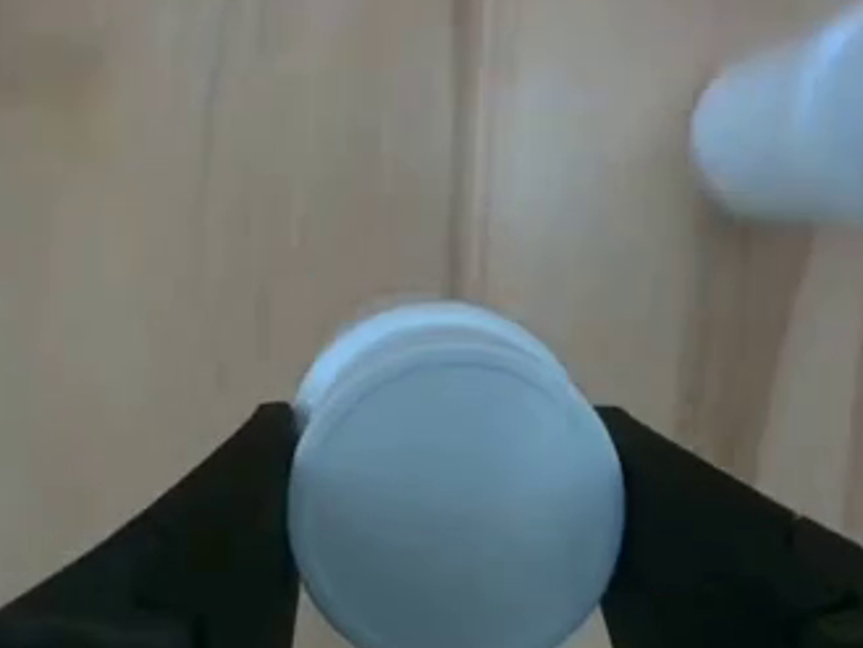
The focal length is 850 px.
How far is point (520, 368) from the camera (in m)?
0.087
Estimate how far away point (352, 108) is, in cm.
21.0
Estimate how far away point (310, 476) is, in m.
0.087
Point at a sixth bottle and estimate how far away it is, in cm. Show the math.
Position in the image: (455, 484)
Endpoints: (289, 490), (622, 490)
Size in the image = 622 - 289 = 333 px
True size ≈ 3.5 cm
Distance from the camera = focal length × true size / size in the image = 850 × 3.5 / 333 = 8.9 cm
